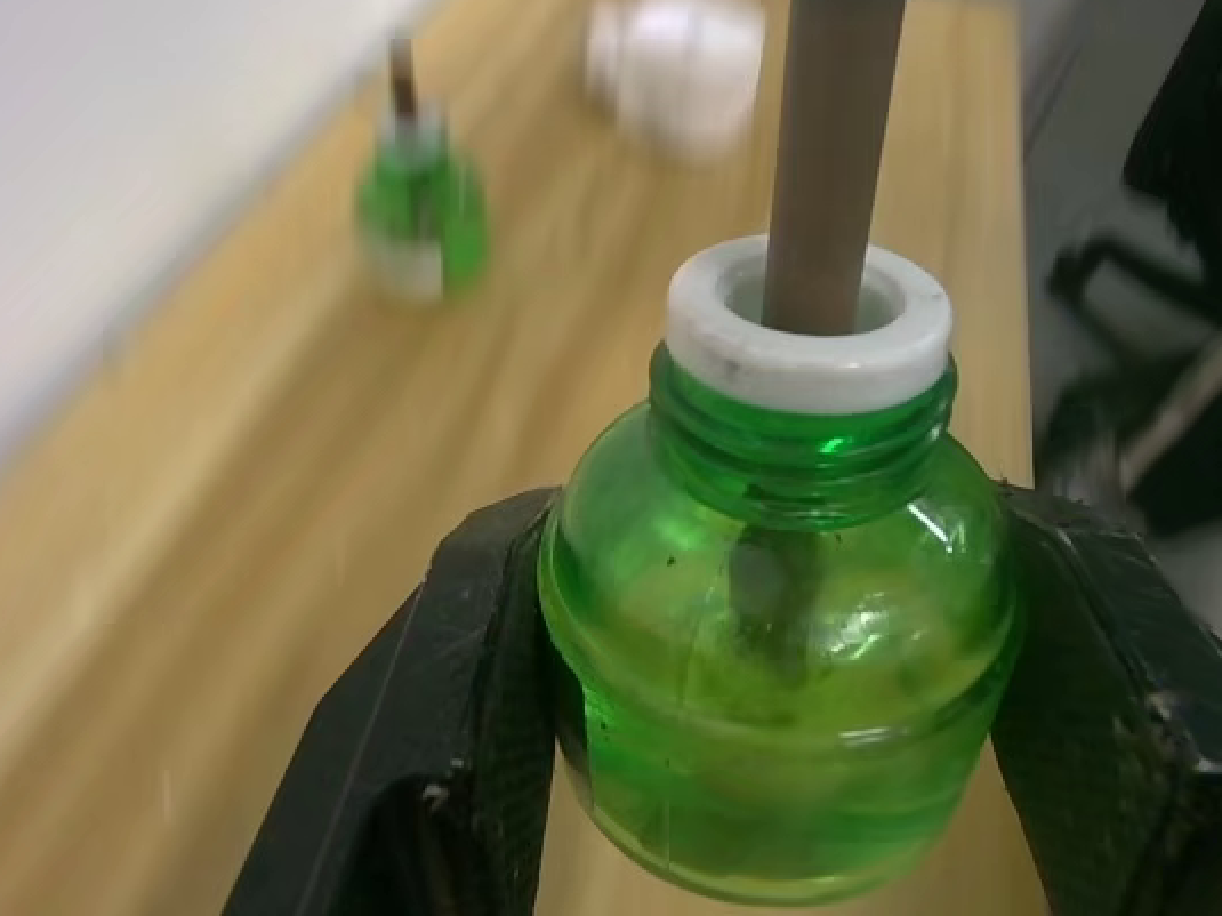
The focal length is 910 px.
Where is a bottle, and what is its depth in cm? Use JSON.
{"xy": [782, 590], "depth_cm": 6.9}
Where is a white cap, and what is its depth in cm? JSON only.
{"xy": [882, 366], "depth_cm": 6.3}
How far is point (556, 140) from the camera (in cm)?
37.9
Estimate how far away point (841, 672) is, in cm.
6.9
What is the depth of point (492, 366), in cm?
29.9
